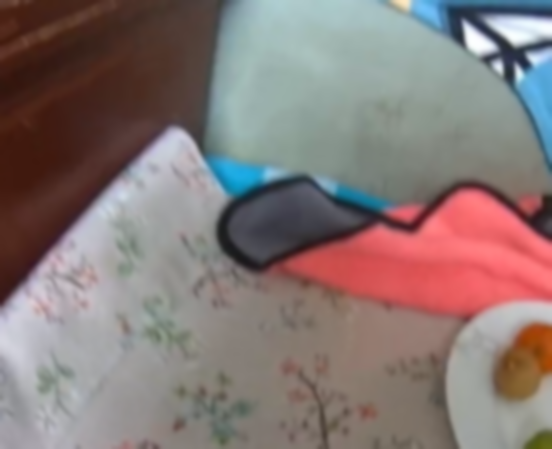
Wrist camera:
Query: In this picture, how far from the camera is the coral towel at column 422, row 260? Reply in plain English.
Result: The coral towel at column 422, row 260 sits 36 cm from the camera.
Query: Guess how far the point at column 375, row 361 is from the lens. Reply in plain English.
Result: The distance between the lens and the point at column 375, row 361 is 32 cm.
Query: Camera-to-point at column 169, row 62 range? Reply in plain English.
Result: Relative to the camera, the point at column 169, row 62 sits at a depth of 38 cm.
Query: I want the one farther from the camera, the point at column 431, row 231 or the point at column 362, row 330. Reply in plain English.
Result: When the point at column 431, row 231 and the point at column 362, row 330 are compared by camera distance, the farther is the point at column 431, row 231.
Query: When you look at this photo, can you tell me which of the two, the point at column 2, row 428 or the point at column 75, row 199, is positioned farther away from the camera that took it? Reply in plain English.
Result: As for the point at column 2, row 428 and the point at column 75, row 199, the farther away is the point at column 75, row 199.
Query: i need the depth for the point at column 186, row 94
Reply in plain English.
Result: Measured from the camera, the point at column 186, row 94 is 43 cm away.
